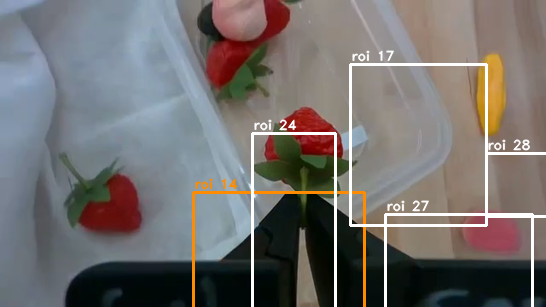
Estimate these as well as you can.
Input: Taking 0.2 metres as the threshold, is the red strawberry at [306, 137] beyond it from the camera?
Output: Nope.
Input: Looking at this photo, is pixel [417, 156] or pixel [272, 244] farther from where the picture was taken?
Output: Pixel [417, 156].
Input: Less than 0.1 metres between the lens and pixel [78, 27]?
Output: Nope.
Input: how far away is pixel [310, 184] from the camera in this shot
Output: 0.111 metres.
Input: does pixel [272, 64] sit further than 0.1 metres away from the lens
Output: Yep.
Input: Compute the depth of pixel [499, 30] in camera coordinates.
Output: 0.237 metres.
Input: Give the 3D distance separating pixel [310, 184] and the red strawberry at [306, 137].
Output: 0.019 metres.
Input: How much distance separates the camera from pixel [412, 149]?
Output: 0.208 metres.
